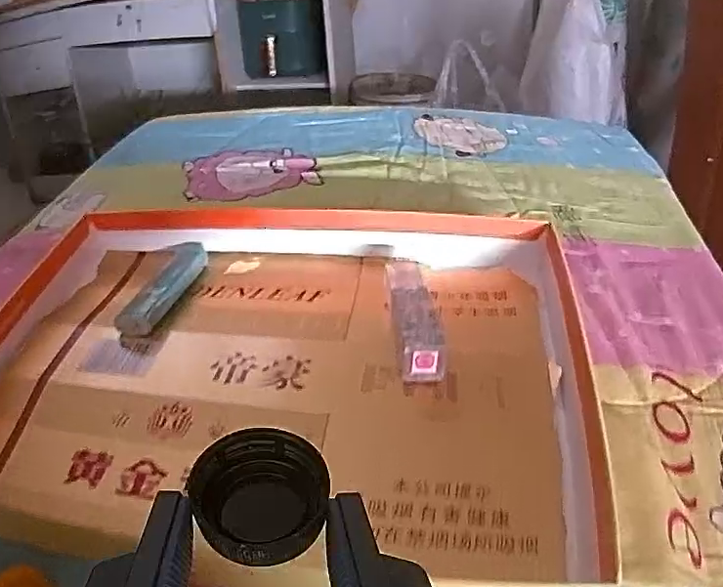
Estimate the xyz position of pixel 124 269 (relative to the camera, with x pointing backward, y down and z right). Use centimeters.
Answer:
(-37.4, -1.8, -15.4)

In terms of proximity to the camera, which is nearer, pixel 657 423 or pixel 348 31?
pixel 657 423

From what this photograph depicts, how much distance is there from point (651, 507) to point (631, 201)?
0.29 meters

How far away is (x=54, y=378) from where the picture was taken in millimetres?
278

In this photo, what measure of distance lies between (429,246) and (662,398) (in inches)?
6.28

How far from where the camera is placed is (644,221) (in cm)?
42.1

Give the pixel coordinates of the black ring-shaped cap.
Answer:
(261, 501)

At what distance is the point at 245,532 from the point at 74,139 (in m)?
2.09

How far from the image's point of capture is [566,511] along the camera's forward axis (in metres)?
0.22

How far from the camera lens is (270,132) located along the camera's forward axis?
57.9 centimetres

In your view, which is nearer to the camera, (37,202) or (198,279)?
(198,279)

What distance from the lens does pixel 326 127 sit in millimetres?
575

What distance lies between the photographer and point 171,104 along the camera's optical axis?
1.93 meters

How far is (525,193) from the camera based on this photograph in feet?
1.48

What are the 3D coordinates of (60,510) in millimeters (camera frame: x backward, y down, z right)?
(-220, 91, -126)

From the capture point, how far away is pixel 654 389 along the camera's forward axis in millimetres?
278

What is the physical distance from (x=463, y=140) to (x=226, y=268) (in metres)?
0.28

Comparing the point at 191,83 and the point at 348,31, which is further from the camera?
the point at 191,83
